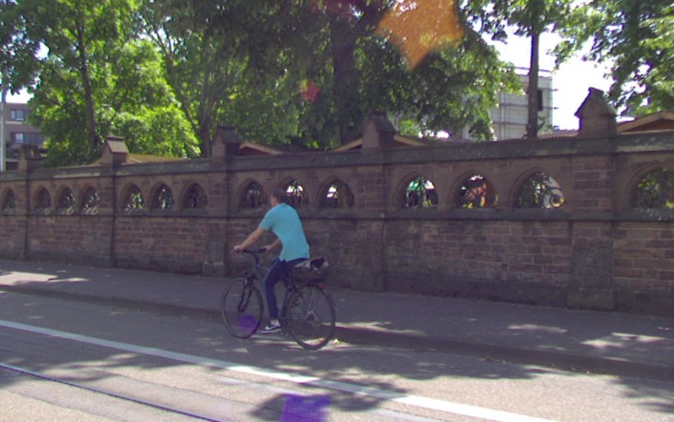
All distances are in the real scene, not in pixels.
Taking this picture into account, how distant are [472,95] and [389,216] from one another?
10.1 meters

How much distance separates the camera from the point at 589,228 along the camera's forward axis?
10.4 meters

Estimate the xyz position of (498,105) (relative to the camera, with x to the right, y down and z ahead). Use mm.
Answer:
(4109, -2646, 20118)

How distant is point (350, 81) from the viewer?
56.2 ft

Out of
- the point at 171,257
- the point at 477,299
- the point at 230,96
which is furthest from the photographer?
the point at 230,96

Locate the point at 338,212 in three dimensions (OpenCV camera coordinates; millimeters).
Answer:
(20, 15, 12980)

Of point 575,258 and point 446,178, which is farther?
point 446,178

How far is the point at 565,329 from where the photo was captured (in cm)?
921

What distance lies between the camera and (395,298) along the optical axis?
11.8m

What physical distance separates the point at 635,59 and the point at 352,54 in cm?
1598

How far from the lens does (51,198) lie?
58.8 ft

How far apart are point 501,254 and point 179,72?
24488 millimetres

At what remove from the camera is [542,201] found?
11.0 m

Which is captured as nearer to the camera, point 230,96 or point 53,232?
point 53,232

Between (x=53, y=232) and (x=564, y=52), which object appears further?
(x=564, y=52)

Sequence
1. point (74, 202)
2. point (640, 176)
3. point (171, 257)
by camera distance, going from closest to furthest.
point (640, 176), point (171, 257), point (74, 202)

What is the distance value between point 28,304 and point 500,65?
12.5m

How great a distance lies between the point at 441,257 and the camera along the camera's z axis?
11748 mm

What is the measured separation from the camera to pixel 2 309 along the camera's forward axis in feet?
37.2

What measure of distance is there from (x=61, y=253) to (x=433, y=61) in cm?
969

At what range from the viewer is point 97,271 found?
16393mm

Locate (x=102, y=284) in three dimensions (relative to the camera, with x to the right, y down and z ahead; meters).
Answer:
(-4.54, 1.38, 14.54)

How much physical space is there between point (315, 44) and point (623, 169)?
9259 mm
